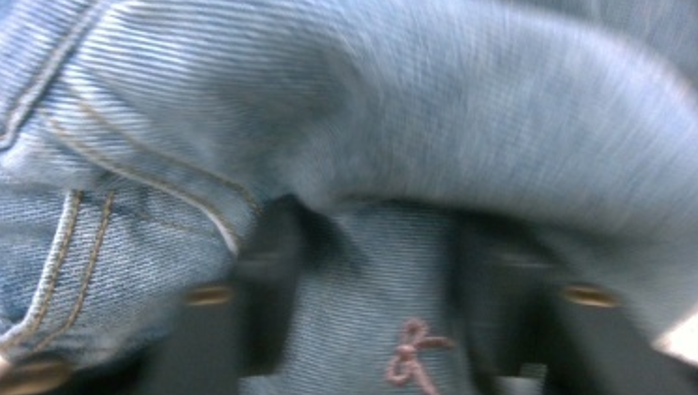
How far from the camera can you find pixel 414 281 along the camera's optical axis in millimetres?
91

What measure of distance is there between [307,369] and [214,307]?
0.043 meters

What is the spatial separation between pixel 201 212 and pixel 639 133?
0.290ft

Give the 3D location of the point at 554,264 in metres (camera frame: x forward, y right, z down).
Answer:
(0.074, 0.037, 0.012)

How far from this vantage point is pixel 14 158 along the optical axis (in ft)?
0.262

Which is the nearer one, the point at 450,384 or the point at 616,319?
the point at 616,319

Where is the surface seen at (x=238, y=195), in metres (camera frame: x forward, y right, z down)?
(0.092, -0.025, 0.000)

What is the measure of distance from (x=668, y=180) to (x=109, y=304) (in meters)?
0.118

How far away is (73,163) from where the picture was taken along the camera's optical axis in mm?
81

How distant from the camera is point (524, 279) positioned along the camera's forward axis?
73 millimetres

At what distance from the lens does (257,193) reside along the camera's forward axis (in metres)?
0.093

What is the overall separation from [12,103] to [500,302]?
0.329 feet

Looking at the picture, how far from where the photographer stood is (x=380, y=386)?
96 mm

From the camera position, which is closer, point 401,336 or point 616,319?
point 616,319

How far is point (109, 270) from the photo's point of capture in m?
0.090

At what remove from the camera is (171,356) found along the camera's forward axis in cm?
5.2
